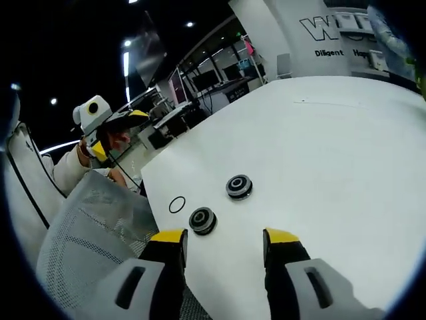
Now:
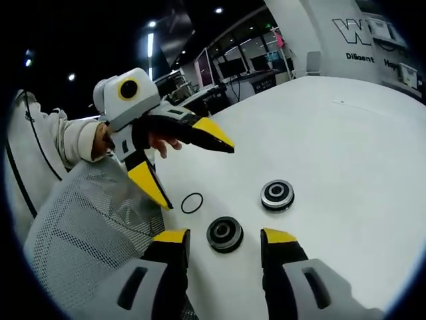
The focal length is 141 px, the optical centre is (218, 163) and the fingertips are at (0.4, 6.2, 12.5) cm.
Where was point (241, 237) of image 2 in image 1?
[215, 219]
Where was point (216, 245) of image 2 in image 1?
[195, 228]
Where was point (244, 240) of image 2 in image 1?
[218, 222]
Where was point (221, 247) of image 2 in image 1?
[199, 229]
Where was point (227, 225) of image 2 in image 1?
[202, 213]
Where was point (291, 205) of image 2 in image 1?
[252, 193]
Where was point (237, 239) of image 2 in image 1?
[211, 221]
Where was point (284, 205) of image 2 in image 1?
[244, 192]
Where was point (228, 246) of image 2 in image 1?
[204, 227]
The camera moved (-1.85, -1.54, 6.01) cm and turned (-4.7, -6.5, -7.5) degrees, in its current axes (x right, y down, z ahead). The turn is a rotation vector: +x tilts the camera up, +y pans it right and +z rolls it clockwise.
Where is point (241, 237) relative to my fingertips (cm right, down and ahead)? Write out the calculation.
Same point in image 1: (215, 219)
Lens distortion: too large to triangulate
Depth ≈ 14.4 cm
Right of the camera ≈ 2.6 cm
Down from the camera ≈ 8.3 cm
Offset = (right, down, depth) − fingertips = (2.6, 8.3, 14.4) − (0.4, 6.2, 12.5) = (2.2, 2.1, 1.9) cm
Between the fingers? no
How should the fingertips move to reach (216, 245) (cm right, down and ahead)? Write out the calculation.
Same point in image 1: (195, 228)
Lens distortion: too large to triangulate
Depth ≈ 13.7 cm
Right of the camera ≈ -0.2 cm
Down from the camera ≈ 9.0 cm
Offset = (right, down, depth) − fingertips = (-0.2, 9.0, 13.7) − (0.4, 6.2, 12.5) = (-0.6, 2.8, 1.2) cm
Between the fingers? no
